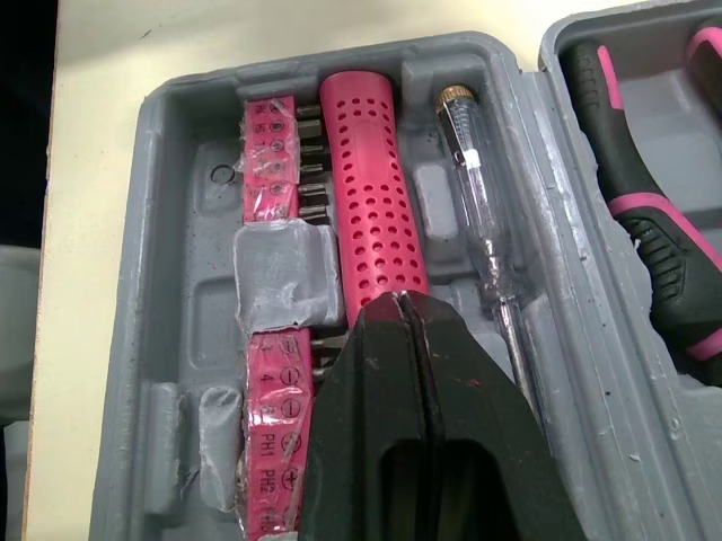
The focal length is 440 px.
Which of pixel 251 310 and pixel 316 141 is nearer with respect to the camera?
pixel 251 310

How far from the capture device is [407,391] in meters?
0.062

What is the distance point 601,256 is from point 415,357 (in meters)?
0.068

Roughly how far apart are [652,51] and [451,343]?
12.5cm

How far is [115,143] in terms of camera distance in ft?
0.527

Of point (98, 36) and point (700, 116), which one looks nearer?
point (700, 116)

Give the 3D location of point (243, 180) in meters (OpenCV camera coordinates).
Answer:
(-0.038, -0.028, 0.140)

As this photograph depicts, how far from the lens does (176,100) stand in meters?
0.141

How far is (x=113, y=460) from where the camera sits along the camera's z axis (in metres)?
0.103

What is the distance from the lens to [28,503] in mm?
119

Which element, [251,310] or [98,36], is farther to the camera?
[98,36]

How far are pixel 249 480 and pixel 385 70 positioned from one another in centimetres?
12.2

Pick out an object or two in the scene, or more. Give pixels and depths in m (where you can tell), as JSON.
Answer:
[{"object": "pink dotted tool handle", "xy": [367, 193], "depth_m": 0.121}, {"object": "clear tester pen", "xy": [481, 193]}]

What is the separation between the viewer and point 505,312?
11.1cm

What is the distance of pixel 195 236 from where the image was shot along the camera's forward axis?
0.134m

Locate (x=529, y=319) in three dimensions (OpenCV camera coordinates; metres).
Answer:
(0.041, 0.012, 0.108)

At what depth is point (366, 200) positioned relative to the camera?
0.120 meters

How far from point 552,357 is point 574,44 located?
9.8 centimetres
